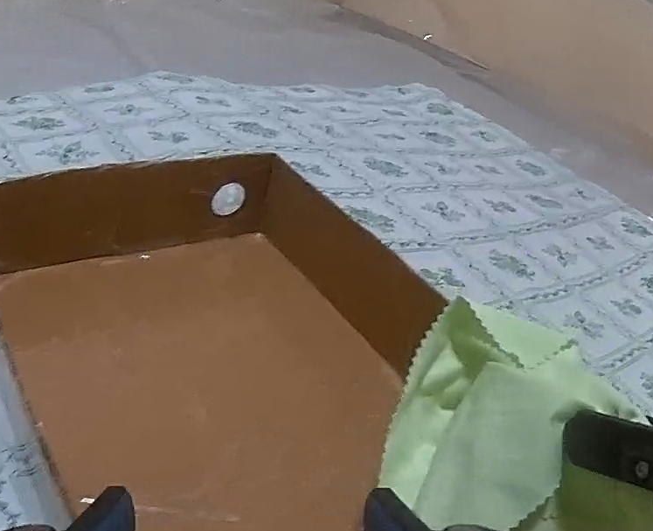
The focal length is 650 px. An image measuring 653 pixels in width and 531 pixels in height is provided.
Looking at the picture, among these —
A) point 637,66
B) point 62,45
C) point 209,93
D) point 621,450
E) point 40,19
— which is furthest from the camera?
point 637,66

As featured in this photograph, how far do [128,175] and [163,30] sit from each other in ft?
2.235

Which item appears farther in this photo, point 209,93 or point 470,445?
point 209,93

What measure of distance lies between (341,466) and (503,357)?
114mm

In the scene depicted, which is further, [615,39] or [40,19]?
[615,39]

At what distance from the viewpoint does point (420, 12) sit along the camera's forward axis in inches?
59.51

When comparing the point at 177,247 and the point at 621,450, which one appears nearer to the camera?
the point at 621,450

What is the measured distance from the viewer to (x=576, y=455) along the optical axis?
200 mm

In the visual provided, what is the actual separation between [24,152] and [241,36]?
25.15 inches

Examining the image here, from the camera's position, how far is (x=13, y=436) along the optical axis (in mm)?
268

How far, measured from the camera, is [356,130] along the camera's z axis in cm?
75.6

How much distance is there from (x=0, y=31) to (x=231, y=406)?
2.600 ft

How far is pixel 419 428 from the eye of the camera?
238 mm

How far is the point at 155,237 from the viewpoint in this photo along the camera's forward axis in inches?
16.59

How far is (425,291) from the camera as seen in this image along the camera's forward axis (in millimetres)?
354

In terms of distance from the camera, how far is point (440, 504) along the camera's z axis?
21.7 centimetres

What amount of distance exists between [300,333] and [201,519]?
14.9 cm

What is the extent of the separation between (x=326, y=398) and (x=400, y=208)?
0.921 ft

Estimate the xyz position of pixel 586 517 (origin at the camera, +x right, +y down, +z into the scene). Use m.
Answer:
(0.093, 0.084, 0.202)

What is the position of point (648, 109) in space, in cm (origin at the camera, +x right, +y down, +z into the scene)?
(61.5, -30.7, 111.5)

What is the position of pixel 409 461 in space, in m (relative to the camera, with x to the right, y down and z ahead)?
(0.032, 0.072, 0.233)

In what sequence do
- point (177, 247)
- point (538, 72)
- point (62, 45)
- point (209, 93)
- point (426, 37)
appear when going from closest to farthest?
point (177, 247) < point (209, 93) < point (62, 45) < point (538, 72) < point (426, 37)

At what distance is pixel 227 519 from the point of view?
0.262 m
